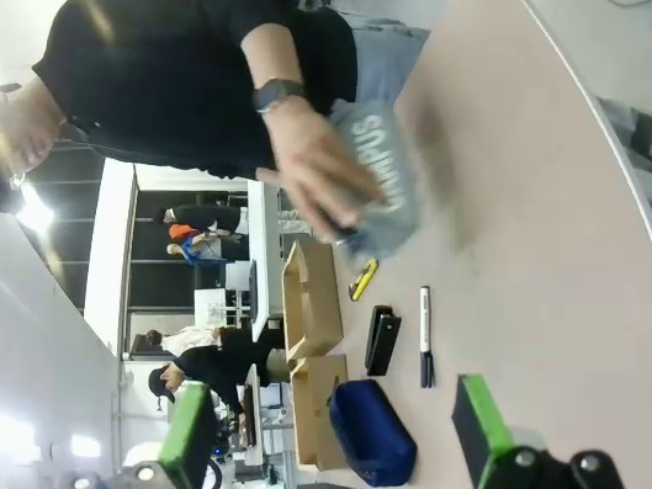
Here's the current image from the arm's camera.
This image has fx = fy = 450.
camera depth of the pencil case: 67.0 cm
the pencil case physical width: 10.3 cm
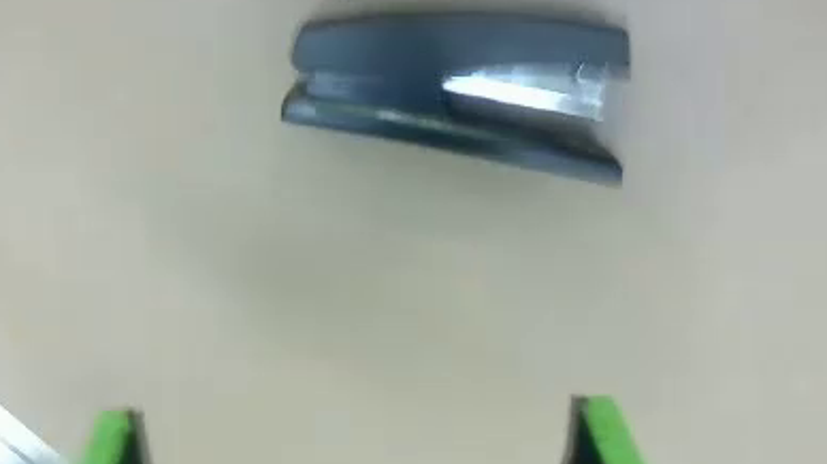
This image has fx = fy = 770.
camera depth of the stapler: 25.2 cm
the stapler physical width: 4.9 cm
